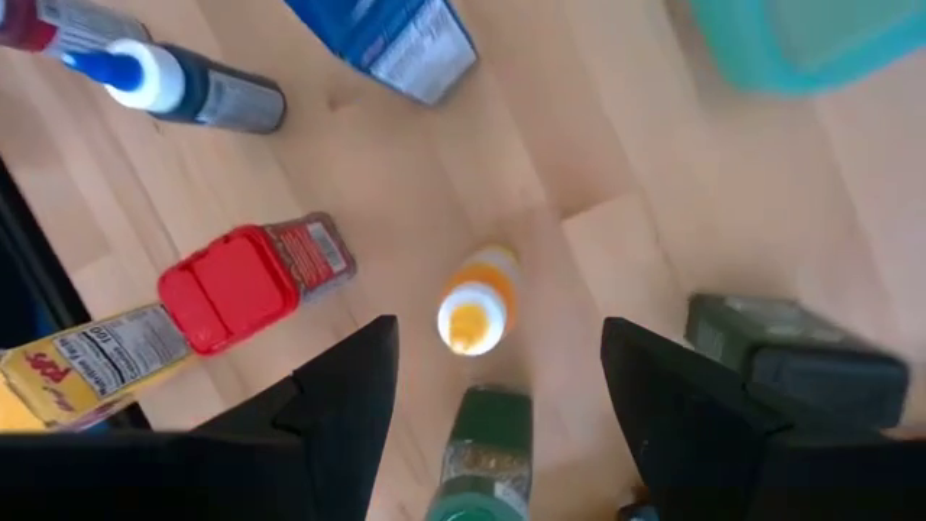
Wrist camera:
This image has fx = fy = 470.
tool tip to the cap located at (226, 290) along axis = 4.1 in
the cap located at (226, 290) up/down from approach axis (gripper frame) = Down 1.4 in
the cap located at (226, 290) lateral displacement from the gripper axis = Left 4.7 in
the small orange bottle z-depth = 7.1 in
